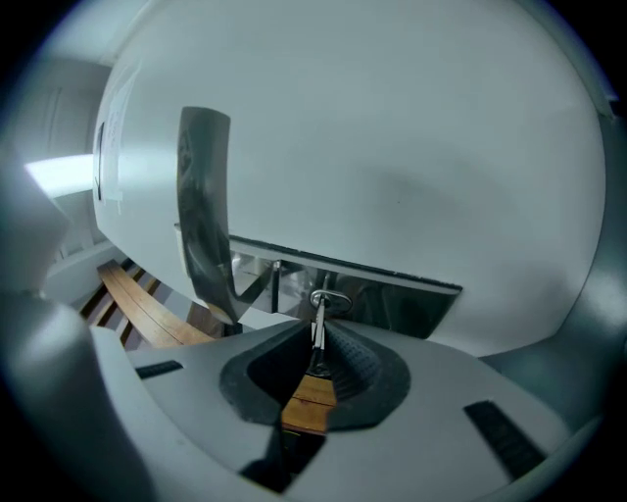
The distance between the camera and the handle at column 200, row 216 comes out to 7.1 centimeters.
The camera sees the round keyhole cylinder at column 330, row 300 at a depth of 12.9 centimeters.
As the crow flies, the plate at column 401, row 302 to the round keyhole cylinder at column 330, row 300 is 6.4 centimeters.
Going straight from the handle at column 200, row 216 to the spot at pixel column 305, row 245 covers 7.7 centimeters.
The plate at column 401, row 302 sits 11.7 centimeters from the camera.
The distance from the camera to the spot at pixel column 381, row 310 is 12.2 centimeters.
